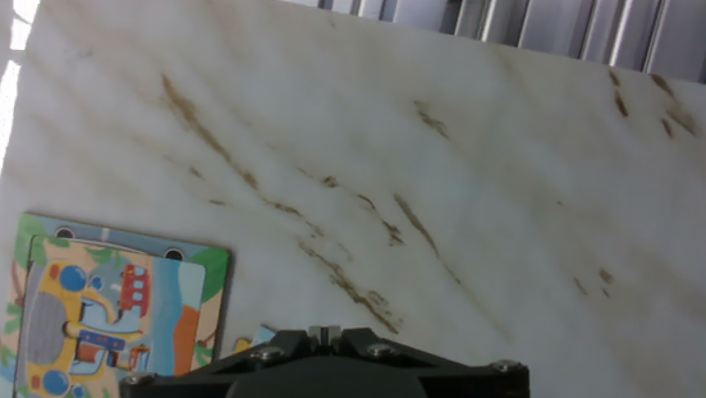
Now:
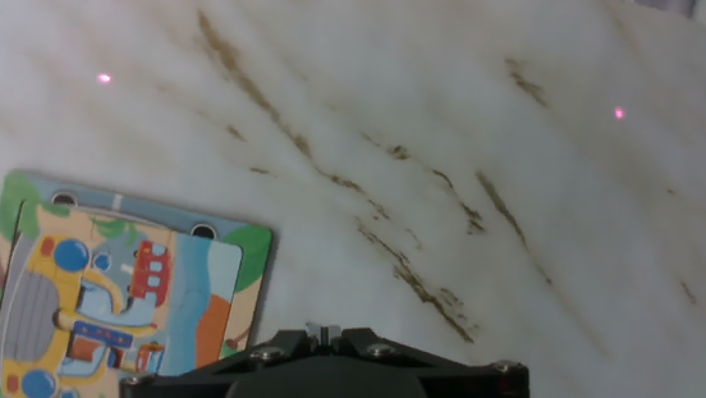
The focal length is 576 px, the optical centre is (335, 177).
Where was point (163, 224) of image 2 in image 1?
[141, 250]
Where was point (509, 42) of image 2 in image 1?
[414, 86]
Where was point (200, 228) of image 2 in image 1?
[171, 252]
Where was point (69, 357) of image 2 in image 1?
[77, 359]
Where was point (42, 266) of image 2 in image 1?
[51, 288]
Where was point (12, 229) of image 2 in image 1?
[26, 259]
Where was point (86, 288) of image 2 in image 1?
[86, 304]
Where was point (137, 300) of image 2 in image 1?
[126, 311]
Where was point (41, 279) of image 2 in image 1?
[51, 298]
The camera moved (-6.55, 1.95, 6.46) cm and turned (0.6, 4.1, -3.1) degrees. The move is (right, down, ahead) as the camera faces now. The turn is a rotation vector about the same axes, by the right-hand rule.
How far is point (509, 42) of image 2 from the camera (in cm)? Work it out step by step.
Same point in image 1: (414, 86)
Lens distortion: small
Corrected for the turn = (414, 86) rotated by (-0.6, -4.1, 3.1) degrees = (377, 96)
Disparity in x = 377 - 509 = -132 px
Pixels from centre = 377 - 335 = 42 px
Depth = (focal length * move right - pixels from centre * move ahead) / disparity = (576 * (-6.55) - 42 * 6.46) / (-132) = (-3772.8 - 271.32) / (-132) = -4044.12 / (-132) = 30.6 cm
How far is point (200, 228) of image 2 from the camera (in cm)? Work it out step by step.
Same point in image 1: (171, 252)
Lens distortion: small
Corrected for the turn = (171, 252) rotated by (-0.6, -4.1, 3.1) degrees = (121, 250)
Disparity in x = 121 - 200 = -79 px
Pixels from centre = 121 - 335 = -214 px
Depth = (focal length * move right - pixels from centre * move ahead) / disparity = (576 * (-6.55) - (-214) * 6.46) / (-79) = (-3772.8 - (-1382.44)) / (-79) = -2390.36 / (-79) = 30.3 cm
